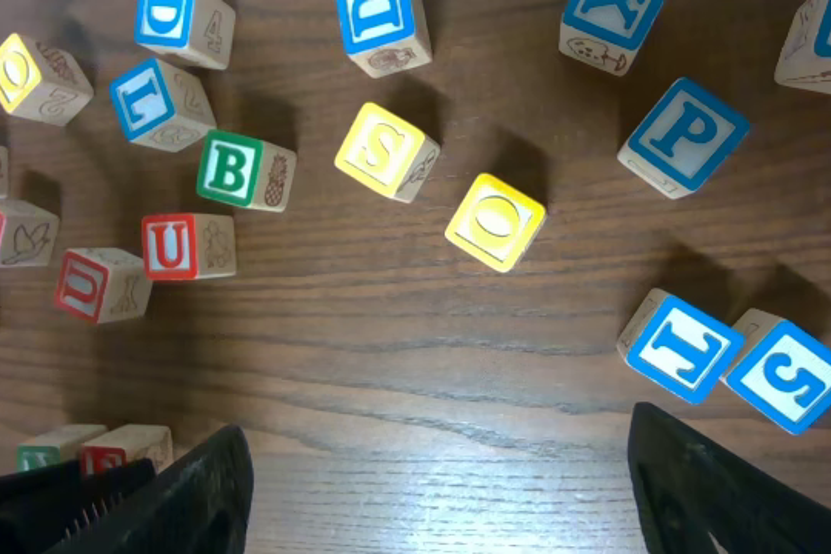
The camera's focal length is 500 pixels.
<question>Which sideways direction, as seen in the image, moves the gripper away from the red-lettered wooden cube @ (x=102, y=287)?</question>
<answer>right</answer>
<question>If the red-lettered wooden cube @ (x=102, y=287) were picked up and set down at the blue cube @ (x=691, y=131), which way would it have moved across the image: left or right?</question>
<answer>right</answer>
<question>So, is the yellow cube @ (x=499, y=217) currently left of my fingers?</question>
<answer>No</answer>
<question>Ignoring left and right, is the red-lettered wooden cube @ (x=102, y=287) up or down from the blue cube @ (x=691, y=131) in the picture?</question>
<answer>down</answer>
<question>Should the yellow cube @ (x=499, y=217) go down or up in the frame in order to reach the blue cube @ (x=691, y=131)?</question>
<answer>up</answer>
